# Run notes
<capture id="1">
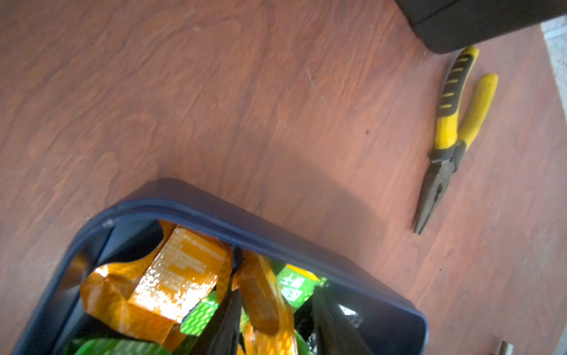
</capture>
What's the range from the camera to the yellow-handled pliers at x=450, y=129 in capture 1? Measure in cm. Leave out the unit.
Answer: 17.8
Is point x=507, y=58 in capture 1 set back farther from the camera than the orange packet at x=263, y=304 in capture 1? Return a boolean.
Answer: True
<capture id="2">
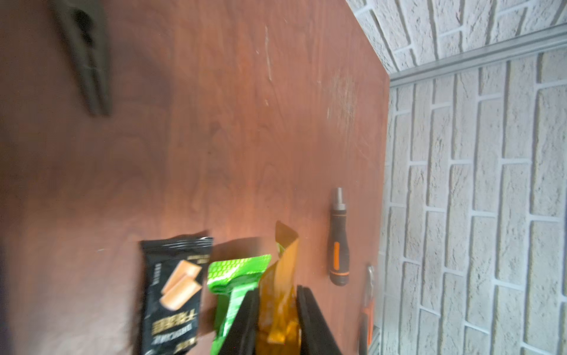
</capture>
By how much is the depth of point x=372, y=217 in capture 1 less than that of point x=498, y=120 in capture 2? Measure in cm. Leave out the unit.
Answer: 31.3
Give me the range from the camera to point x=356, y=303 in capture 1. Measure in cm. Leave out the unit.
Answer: 14.9
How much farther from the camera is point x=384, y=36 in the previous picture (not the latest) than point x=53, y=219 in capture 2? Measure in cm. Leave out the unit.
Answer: 4.4
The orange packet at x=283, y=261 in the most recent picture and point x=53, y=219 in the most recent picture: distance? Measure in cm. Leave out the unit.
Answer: 13.0
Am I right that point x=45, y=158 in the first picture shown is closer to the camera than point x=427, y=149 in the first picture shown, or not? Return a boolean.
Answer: True
